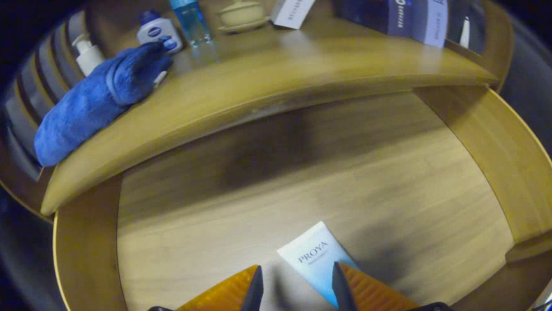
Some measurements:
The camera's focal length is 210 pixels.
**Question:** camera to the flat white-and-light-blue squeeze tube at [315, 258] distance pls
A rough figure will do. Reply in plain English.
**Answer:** About 15 centimetres from the camera.

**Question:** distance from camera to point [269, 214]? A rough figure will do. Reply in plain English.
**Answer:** Close to 19 centimetres.

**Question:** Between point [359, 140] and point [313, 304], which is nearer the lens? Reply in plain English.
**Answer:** Point [313, 304] is closer.

